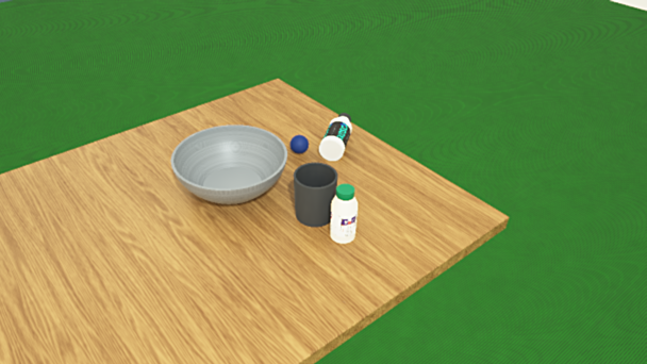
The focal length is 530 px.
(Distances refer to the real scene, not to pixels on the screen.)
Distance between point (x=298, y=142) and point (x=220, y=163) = 16cm
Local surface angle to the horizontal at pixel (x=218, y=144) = 57 degrees
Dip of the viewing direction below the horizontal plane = 37 degrees
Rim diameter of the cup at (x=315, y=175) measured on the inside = 7cm
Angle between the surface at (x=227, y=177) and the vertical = 90 degrees
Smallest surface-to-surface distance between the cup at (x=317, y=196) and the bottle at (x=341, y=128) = 14cm
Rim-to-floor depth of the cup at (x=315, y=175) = 9cm
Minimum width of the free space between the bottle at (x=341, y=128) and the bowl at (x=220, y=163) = 9cm
